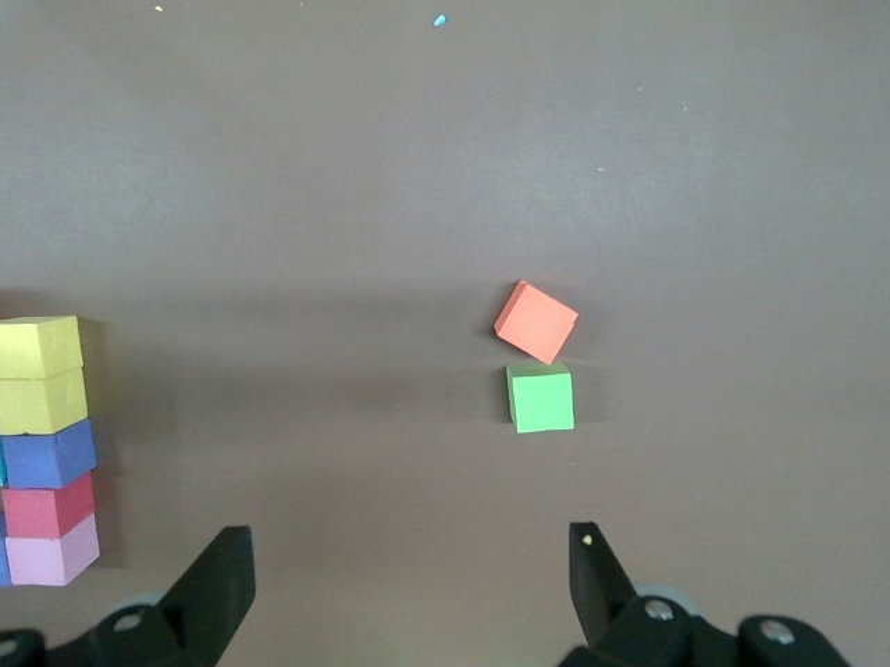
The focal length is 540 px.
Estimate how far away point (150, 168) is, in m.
0.58
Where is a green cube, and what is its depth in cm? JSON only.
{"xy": [538, 388], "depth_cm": 54.1}
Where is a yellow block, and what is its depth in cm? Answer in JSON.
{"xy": [38, 346], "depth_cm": 55.2}
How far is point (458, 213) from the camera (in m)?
0.57
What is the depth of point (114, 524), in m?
0.66
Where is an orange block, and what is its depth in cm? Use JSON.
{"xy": [536, 323], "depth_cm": 52.8}
